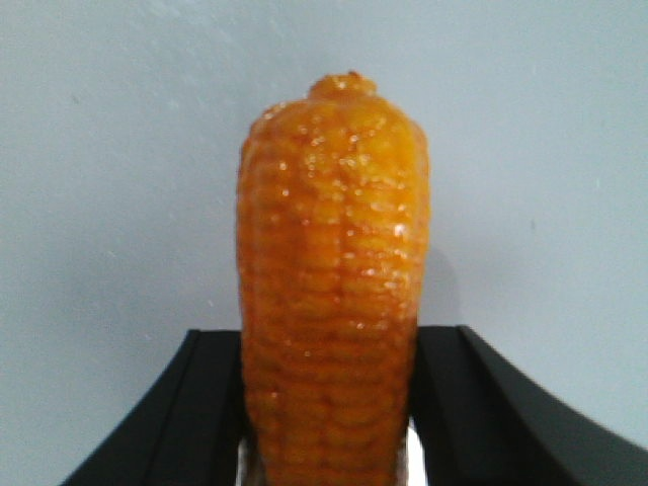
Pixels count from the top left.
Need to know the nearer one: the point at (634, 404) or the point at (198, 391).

The point at (198, 391).

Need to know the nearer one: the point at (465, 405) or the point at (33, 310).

The point at (465, 405).

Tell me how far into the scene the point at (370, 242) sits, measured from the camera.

9.1 centimeters.

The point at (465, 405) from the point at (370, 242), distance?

3.3 centimeters.

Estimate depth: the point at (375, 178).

9.1 centimeters.

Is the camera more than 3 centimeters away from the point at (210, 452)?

Yes.

